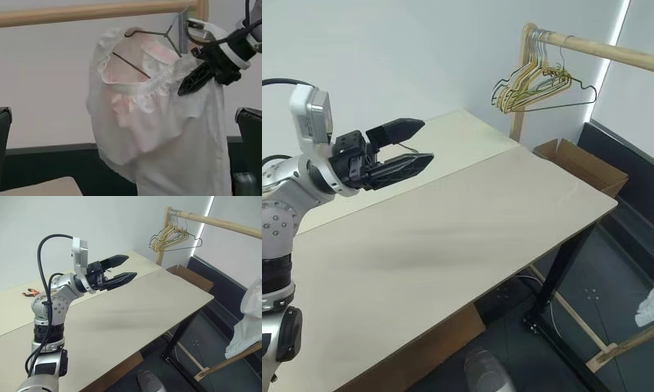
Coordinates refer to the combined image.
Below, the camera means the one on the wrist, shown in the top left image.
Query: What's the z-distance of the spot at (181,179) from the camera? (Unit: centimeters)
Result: 65.3cm
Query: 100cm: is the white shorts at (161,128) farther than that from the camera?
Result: no
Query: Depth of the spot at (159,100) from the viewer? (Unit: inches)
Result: 24.1in
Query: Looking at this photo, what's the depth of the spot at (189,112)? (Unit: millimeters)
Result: 593mm
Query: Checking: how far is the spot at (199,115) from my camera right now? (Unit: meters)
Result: 0.593m
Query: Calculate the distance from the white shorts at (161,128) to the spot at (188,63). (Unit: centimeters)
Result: 12.1cm
